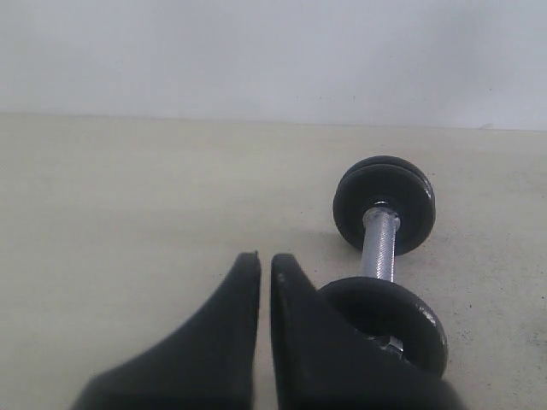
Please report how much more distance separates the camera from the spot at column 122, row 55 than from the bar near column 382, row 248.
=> approx. 29.7 cm
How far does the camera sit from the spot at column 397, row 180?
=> approx. 37.2 cm
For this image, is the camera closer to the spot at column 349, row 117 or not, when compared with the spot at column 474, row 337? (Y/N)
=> N
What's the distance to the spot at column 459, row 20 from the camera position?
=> approx. 58.9 cm
